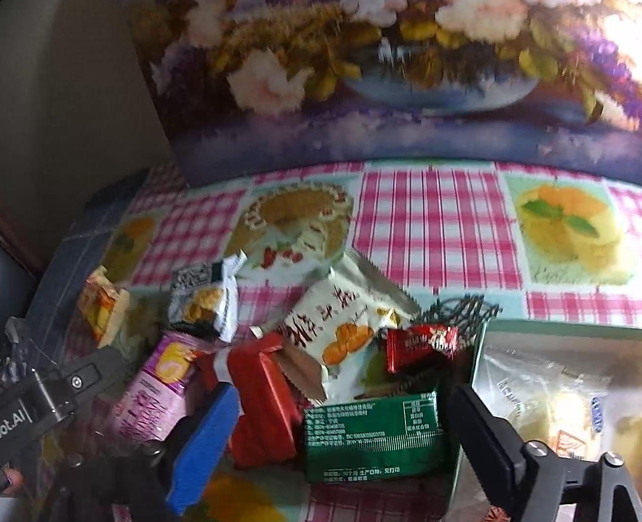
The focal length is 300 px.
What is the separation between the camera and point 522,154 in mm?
225

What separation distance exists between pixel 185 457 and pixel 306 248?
7.34 inches

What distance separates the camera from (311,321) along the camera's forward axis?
177mm

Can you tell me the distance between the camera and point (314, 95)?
0.835 ft

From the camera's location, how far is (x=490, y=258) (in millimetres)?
186

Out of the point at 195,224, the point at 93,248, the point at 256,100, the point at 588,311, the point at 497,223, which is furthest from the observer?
the point at 93,248

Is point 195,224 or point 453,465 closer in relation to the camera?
point 453,465

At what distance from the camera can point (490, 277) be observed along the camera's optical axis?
179mm

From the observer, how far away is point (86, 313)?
0.822 feet

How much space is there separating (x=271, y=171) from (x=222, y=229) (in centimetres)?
8.8

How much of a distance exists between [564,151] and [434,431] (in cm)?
27.1

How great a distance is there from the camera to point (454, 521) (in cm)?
7.6

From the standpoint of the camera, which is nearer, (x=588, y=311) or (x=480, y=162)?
(x=588, y=311)

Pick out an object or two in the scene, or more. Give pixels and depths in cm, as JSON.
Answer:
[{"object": "checked tablecloth", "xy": [434, 221], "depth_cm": 21.9}, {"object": "green packet", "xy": [375, 437], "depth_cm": 12.4}, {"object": "tray", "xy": [485, 340], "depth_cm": 13.4}]

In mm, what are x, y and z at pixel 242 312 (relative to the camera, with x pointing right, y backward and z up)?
(-60, -222, -38)

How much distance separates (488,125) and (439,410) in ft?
0.780

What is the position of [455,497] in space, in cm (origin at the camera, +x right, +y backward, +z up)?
(5.6, -8.9, -9.8)

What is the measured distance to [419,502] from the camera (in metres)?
0.114
